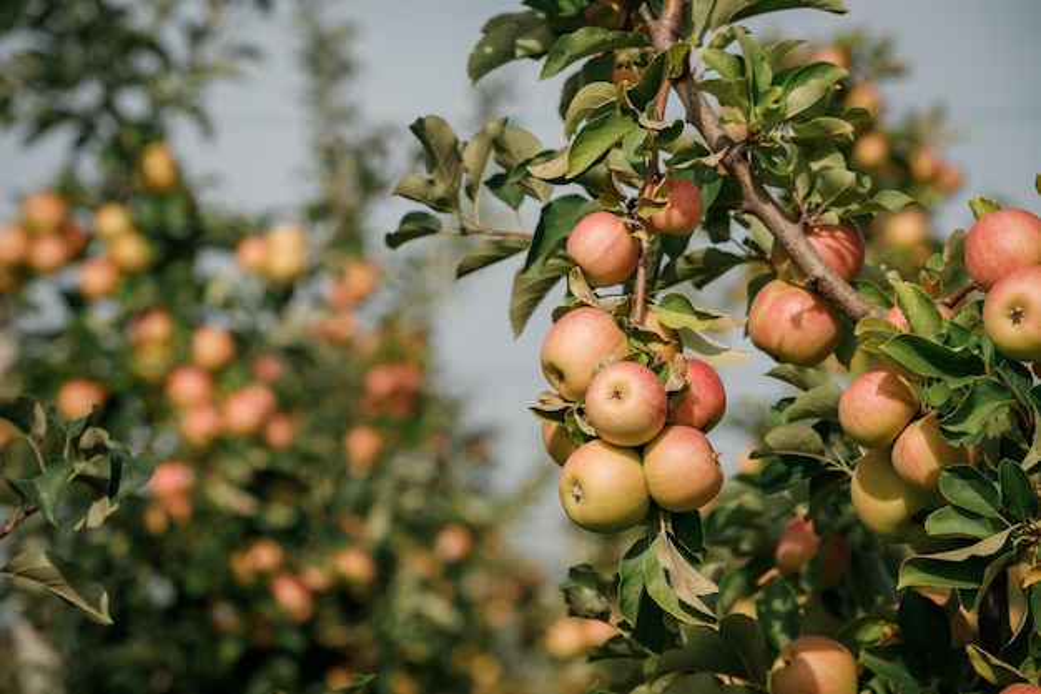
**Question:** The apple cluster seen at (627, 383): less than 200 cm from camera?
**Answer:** Yes.

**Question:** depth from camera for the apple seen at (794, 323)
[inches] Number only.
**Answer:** 48.8

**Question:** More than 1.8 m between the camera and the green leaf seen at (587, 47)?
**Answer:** No.

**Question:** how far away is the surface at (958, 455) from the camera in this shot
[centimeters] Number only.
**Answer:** 112.3

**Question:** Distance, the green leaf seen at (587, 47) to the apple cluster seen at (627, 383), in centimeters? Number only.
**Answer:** 29.9

